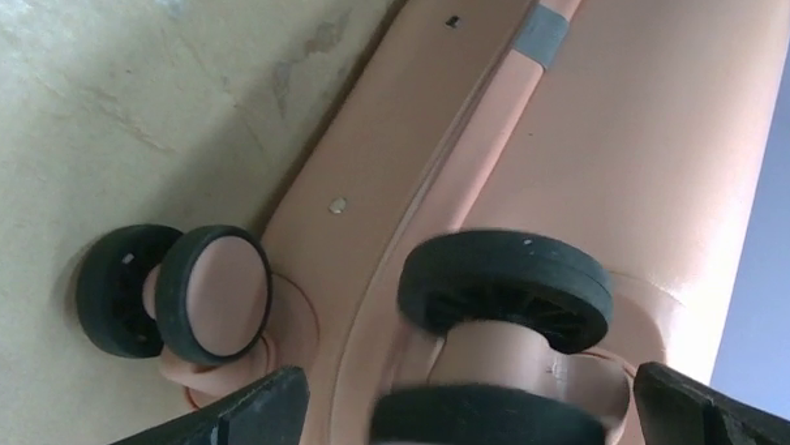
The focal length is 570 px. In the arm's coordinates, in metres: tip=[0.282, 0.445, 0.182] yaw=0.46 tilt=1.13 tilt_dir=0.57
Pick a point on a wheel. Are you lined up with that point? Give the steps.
Wheel: pixel (128, 252)
Where the gripper would land if lowered straight down: (63, 179)
Offset right in the image ≈ 0.001 m
Offset up in the image ≈ -0.028 m
Image right, in the arm's axes = (cos(yaw), sin(yaw)) = (cos(0.46), sin(0.46)) = (0.896, 0.444)
Image up, in the arm's axes = (-sin(yaw), cos(yaw)) = (-0.444, 0.896)
Move = offset right × image right + offset up × image up = 0.001 × (0.896, 0.444) + (-0.028) × (-0.444, 0.896) = (0.013, -0.025) m
New position = tip + move = (0.282, 0.445) + (0.013, -0.025) = (0.295, 0.420) m
Length of the move = √(0.013² + (-0.025)²) = 0.028 m
Lined up (within 0.02 m)? 0.028 ≥ 0.02, so no
